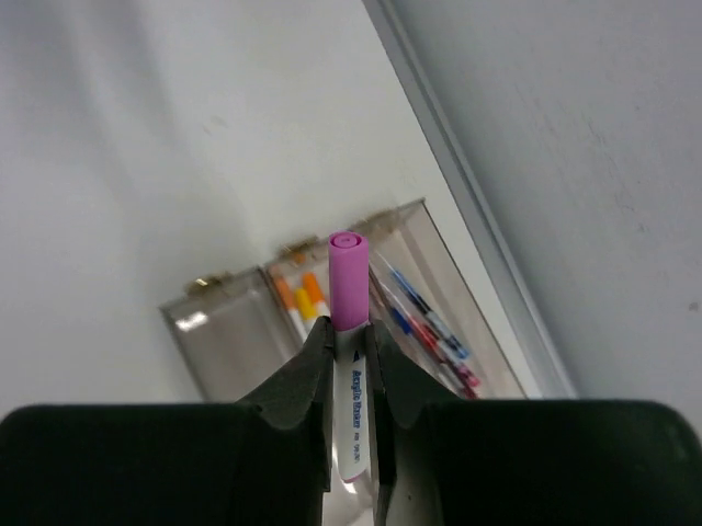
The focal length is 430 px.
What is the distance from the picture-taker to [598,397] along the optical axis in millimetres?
481

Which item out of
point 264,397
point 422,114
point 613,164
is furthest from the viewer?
point 422,114

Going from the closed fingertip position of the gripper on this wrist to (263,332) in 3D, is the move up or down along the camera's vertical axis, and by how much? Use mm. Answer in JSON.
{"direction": "down", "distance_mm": 36}

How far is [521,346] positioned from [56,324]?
43.7 cm

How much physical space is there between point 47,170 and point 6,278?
9.8 cm

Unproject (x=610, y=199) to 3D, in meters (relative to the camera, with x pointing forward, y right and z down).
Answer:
(0.401, 0.235, -0.064)

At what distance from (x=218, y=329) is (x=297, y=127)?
22.2 centimetres

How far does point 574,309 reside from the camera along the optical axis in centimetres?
47.1

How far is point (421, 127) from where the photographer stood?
1.654ft

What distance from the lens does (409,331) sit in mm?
411

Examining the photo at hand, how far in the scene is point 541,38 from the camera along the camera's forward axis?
414 mm

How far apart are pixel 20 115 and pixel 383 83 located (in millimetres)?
357

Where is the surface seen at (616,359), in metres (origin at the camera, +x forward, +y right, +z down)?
(0.442, 0.267, 0.095)

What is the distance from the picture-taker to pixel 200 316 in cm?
37.3

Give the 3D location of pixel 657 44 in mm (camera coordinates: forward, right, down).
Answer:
(328, 229, -172)

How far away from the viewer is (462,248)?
1.540 ft

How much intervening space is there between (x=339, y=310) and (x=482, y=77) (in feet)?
1.493

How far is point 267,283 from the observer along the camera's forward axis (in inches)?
15.23

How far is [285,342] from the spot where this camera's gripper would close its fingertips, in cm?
25.1

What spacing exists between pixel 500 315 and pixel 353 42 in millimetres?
354

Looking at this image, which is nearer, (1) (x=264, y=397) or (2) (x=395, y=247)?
(1) (x=264, y=397)

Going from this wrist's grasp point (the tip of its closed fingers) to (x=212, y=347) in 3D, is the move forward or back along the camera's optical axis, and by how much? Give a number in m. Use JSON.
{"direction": "forward", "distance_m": 0.220}

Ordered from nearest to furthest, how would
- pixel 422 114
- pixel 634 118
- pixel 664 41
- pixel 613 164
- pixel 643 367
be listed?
pixel 664 41, pixel 634 118, pixel 613 164, pixel 643 367, pixel 422 114

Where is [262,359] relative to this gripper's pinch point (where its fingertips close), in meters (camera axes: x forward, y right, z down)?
(0.230, -0.082, 0.059)

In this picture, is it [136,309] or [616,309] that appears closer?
[136,309]

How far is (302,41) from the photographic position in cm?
48.1

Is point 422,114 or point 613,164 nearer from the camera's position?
point 613,164
